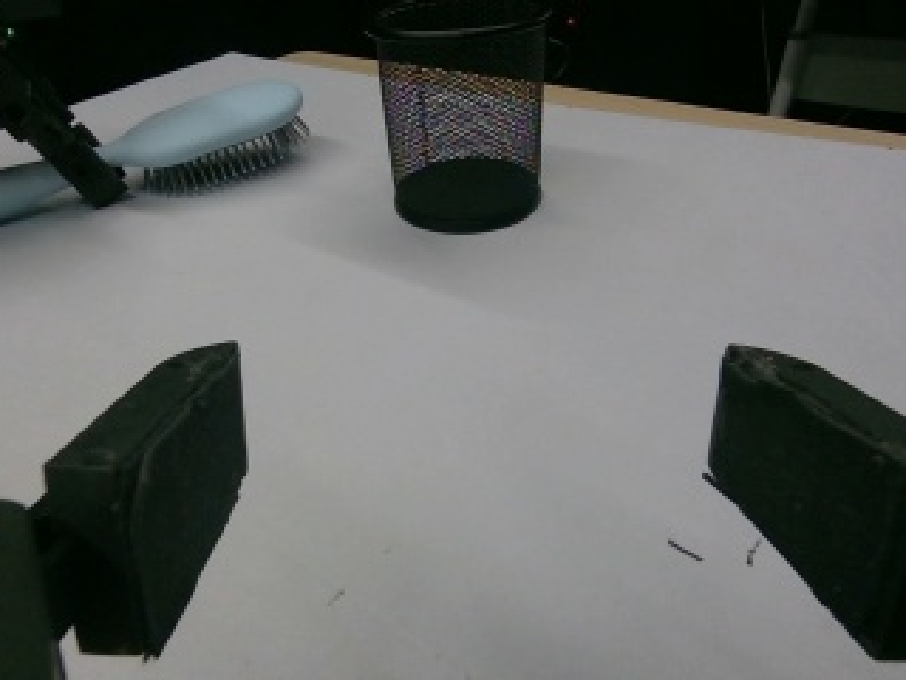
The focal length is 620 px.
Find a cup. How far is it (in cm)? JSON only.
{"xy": [460, 49], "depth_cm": 26.4}
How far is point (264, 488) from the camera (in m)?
0.206
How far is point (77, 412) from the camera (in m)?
0.241
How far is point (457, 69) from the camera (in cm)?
27.0
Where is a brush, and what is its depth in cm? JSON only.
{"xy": [227, 134], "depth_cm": 36.9}
